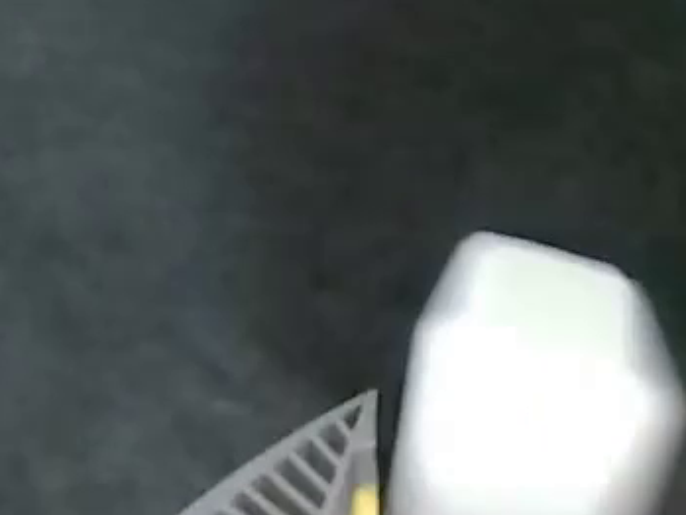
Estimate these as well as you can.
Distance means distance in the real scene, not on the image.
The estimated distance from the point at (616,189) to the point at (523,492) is 0.039 m.
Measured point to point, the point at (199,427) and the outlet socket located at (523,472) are 0.051 m apart.
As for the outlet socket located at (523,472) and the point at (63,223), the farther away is the point at (63,223).
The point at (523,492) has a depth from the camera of 0.099 m.
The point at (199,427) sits 0.129 m from the camera.
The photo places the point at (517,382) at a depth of 0.097 m.
